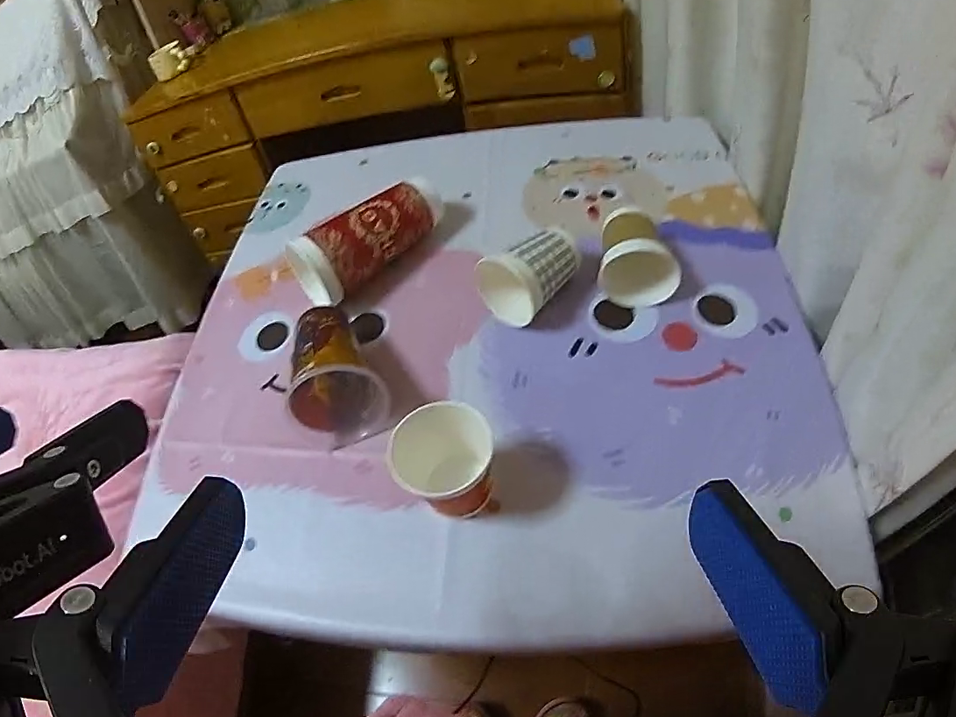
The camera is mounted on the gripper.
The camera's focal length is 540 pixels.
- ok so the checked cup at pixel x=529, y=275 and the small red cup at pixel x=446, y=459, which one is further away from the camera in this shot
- The checked cup.
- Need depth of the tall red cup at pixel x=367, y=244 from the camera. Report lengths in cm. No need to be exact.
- 57 centimetres.
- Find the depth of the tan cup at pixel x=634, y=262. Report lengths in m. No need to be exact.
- 0.50 metres.
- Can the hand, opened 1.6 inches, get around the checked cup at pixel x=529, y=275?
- No.
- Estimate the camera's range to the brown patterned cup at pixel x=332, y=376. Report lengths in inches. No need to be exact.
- 18 inches.
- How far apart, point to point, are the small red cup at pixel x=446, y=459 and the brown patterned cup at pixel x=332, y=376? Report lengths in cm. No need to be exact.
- 13 centimetres.
